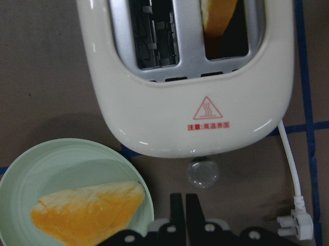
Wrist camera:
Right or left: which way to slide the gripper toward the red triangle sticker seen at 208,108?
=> For the red triangle sticker seen at 208,108, it's right.
